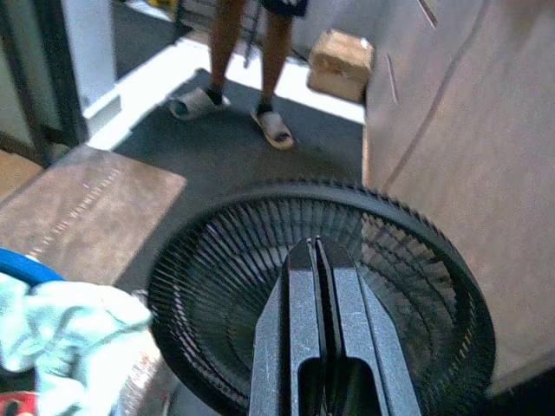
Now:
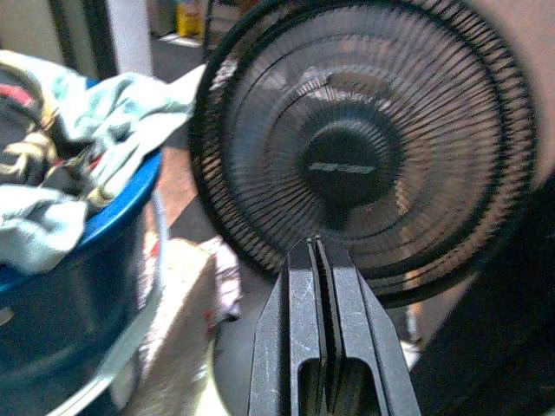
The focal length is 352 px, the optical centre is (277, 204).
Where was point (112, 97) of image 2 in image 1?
[55, 325]
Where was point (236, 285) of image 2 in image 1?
hidden
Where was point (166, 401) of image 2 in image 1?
out of view
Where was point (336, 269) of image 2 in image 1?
on the gripper
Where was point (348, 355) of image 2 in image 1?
on the gripper
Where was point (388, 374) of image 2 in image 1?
on the gripper
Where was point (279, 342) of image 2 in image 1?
on the gripper
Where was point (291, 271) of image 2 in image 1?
on the gripper
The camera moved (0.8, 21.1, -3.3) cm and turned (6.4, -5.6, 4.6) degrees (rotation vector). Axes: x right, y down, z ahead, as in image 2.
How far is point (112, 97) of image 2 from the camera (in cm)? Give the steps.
Same point in image 1: (55, 325)
Lens distortion: small
Corrected for the turn = (55, 325) rotated by (-6.4, 5.6, -4.6) degrees = (103, 379)
Parallax in y = 379 - 97 = 282 px
Pixels from centre = 379 - 204 = 175 px
Depth = (focal length · move down - pixels from centre · move ahead) / parallax = (352 · 21.1 - 175 · (-3.3)) / 282 = (7427.2 - (-577.5)) / 282 = 8004.7 / 282 = 28.4 cm
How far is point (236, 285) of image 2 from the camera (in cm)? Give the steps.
Same point in image 1: hidden, so can't triangulate
Depth by eye ≈ 79.9 cm
